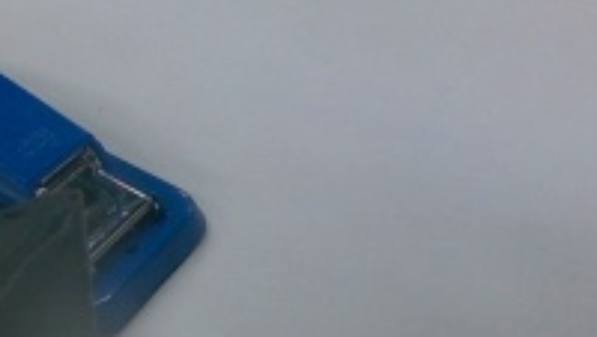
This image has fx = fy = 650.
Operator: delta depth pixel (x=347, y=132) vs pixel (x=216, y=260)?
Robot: 3.3 centimeters
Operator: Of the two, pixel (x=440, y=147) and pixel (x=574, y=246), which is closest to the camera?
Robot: pixel (x=574, y=246)
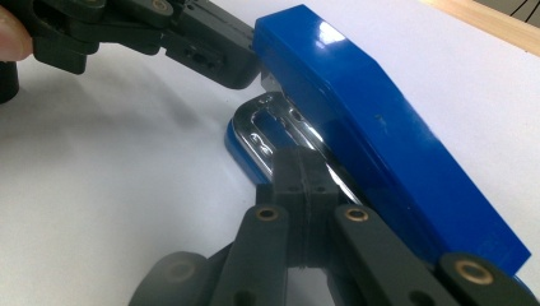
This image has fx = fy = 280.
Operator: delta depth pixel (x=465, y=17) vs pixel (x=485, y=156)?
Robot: 12.5 centimeters
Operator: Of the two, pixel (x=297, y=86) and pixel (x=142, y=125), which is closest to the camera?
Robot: pixel (x=297, y=86)
